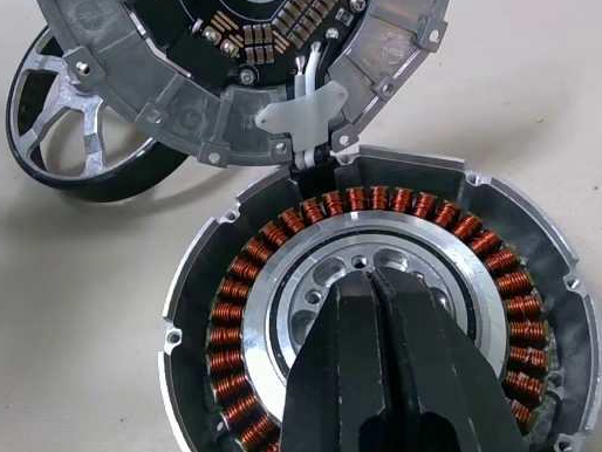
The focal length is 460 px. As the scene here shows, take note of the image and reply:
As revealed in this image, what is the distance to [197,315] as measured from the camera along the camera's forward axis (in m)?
0.117

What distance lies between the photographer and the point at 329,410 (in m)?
0.062

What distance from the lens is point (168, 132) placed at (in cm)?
11.4

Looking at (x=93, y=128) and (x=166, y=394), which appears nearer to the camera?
(x=166, y=394)

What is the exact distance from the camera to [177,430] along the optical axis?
0.097 meters

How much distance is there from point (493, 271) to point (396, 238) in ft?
0.081

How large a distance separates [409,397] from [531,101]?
0.147m

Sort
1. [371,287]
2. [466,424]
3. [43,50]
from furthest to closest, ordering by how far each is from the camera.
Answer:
[43,50], [371,287], [466,424]

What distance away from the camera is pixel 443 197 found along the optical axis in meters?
0.126

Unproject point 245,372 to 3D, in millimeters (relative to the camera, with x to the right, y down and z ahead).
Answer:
(-13, 34, 109)

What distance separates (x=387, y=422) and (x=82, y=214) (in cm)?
15.0

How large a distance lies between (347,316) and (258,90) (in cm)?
6.4

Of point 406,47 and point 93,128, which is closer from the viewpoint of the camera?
point 406,47

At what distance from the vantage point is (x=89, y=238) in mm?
168

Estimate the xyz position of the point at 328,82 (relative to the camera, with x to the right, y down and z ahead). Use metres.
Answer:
(0.007, -0.036, 0.117)

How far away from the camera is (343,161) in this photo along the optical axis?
12.9cm

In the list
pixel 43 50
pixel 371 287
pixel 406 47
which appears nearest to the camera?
pixel 371 287

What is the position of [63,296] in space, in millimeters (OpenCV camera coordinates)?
(-78, 23, 155)

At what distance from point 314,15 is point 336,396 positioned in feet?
0.290

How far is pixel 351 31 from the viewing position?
0.382 ft

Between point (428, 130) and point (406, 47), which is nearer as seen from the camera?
point (406, 47)

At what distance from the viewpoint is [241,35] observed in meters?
0.110

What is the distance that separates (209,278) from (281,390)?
3.5 centimetres
